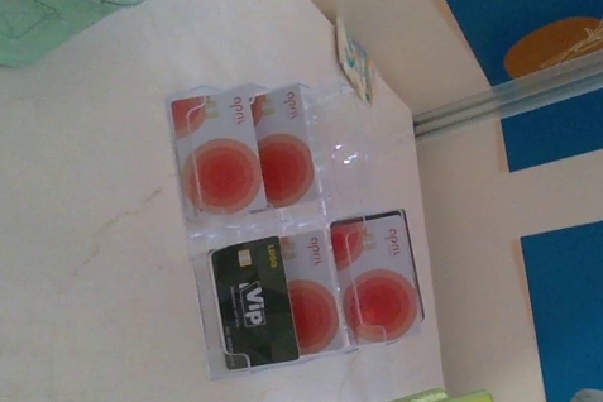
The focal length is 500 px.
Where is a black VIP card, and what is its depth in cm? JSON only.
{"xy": [247, 268], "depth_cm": 34.3}
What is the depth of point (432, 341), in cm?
71.9
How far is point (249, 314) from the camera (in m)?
0.341
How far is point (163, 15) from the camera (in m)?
0.357
